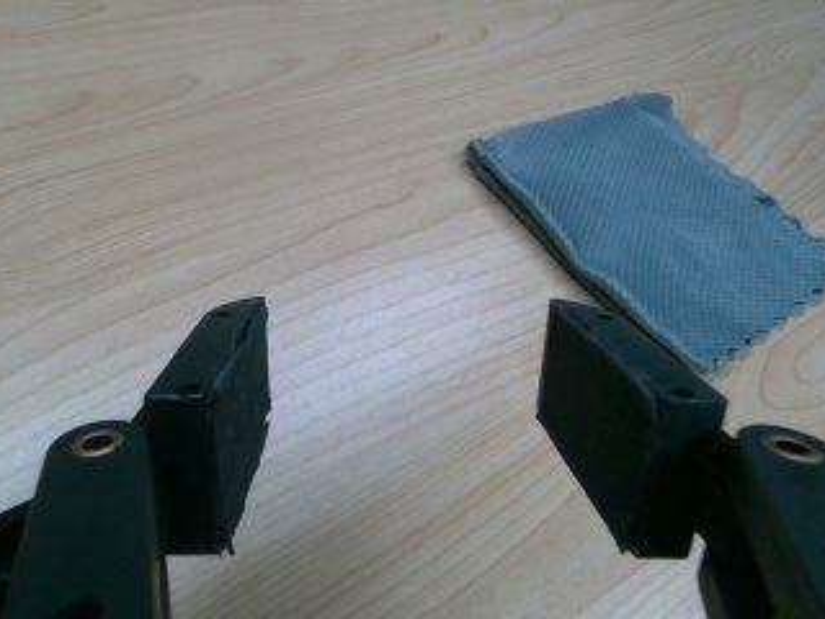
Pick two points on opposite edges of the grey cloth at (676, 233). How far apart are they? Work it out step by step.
Physical span: about 12.4 cm
Edges: (539, 122), (783, 320)
Span in the image = sqrt((783 - 539)^2 + (320 - 122)^2) = 314 px
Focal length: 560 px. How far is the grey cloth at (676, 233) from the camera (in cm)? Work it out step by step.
Depth = focal length * physical span / span in the image = 560 * 12.4 / 314 = 22.1 cm
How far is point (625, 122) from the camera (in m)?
0.271
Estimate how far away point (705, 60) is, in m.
0.335
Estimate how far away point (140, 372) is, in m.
0.153
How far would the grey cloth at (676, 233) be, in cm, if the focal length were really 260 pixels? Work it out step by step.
Depth = focal length * physical span / span in the image = 260 * 12.4 / 314 = 10.3 cm
